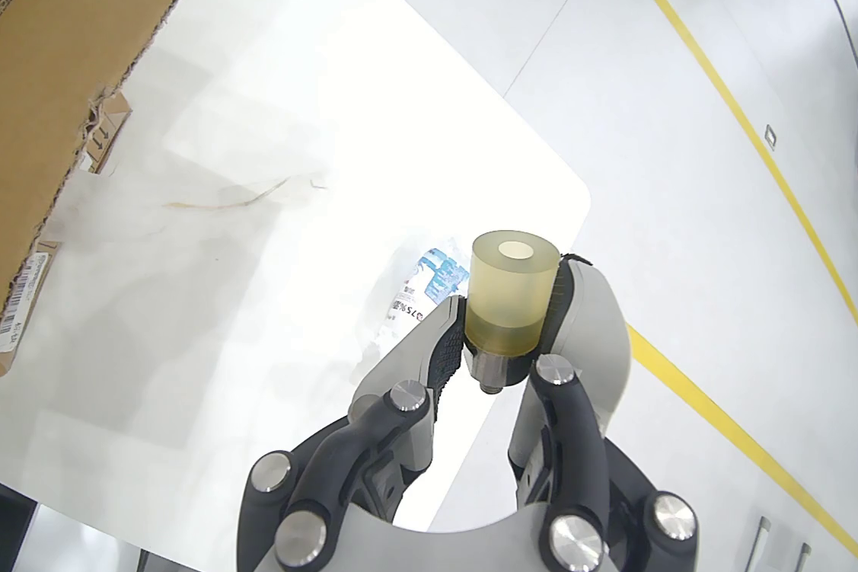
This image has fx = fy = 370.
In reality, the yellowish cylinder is 0.02 m wide.
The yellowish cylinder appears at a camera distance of 0.10 m.
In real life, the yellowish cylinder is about 0.04 m long.
